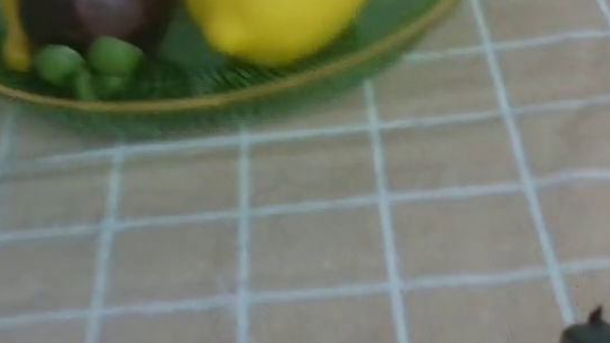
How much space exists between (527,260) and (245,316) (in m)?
0.090

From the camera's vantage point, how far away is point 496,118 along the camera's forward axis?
0.382 metres

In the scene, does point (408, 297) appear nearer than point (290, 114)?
Yes

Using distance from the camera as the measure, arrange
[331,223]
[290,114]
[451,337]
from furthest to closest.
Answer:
1. [290,114]
2. [331,223]
3. [451,337]

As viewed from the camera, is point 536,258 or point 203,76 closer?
point 536,258

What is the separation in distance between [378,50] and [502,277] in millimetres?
89

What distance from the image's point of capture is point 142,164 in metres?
0.383

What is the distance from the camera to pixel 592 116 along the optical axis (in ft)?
1.239

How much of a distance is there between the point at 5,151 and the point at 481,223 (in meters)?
0.185

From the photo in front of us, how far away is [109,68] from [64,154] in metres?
0.039

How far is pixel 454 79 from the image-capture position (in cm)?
40.1

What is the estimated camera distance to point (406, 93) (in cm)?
39.9

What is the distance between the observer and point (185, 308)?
329mm

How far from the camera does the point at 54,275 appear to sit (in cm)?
34.5

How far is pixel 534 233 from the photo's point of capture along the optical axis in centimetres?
33.8

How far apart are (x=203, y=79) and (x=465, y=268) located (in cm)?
14.2

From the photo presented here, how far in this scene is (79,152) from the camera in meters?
0.391

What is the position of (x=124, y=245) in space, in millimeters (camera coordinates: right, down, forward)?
(-62, 26, 352)

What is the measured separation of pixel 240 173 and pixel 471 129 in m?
0.085

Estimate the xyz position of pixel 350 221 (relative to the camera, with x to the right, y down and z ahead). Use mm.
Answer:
(15, 17, 350)

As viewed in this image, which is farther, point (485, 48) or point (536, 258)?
point (485, 48)

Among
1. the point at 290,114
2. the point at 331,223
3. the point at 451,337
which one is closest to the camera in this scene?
the point at 451,337

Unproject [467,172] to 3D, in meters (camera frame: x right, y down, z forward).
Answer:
(0.056, 0.000, 0.363)
